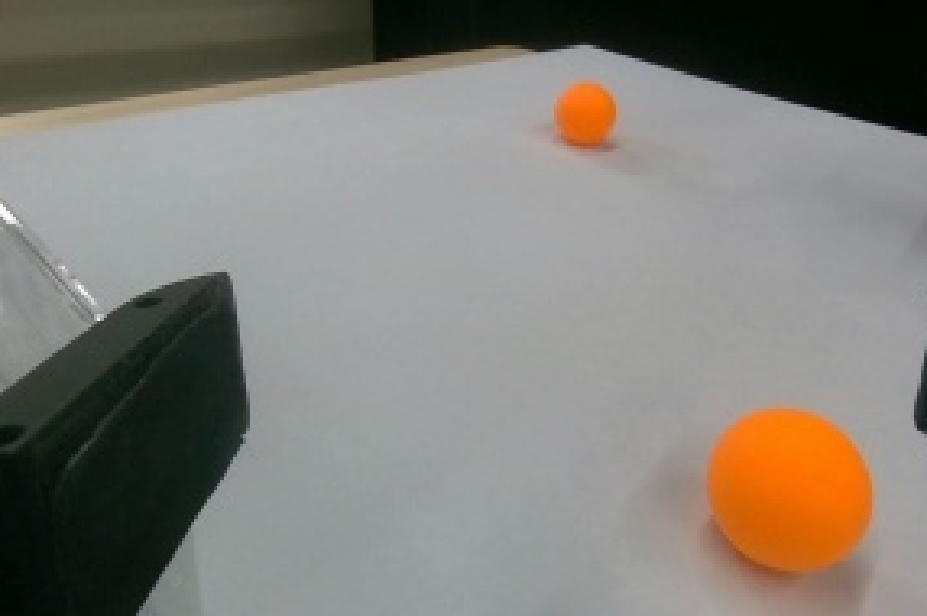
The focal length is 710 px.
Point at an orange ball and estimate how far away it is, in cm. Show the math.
Pixel: (789, 471)
Edges: (708, 491), (870, 491)
Size in pixels = 870 − 708 = 162 px
Actual size ≈ 3.8 cm
Depth = focal length × actual size ÷ size in pixels = 710 × 3.8 ÷ 162 = 16.7 cm
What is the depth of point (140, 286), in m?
0.268
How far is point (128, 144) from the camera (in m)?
0.382
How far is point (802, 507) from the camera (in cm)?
16.6
